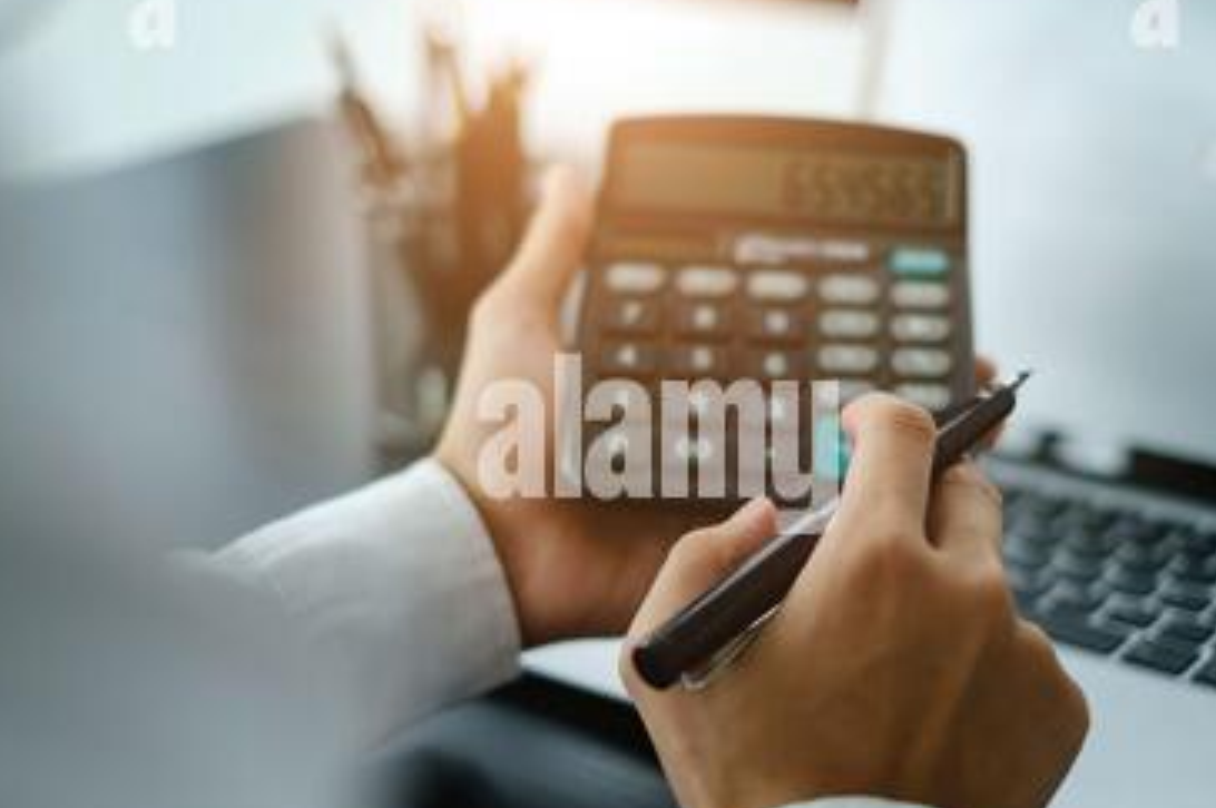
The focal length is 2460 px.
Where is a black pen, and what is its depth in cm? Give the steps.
Location: (786, 565)
Edges: (643, 676), (1027, 378)
Apparent span = √((1027 − 643)² + (676 − 378)²) = 486 px
Physical span ≈ 13.2 cm
Distance from the camera = focal length × physical span / apparent span = 2460 × 13.2 / 486 = 66.8 cm
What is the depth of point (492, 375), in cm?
89.0
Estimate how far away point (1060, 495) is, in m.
0.939
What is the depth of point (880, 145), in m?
0.892
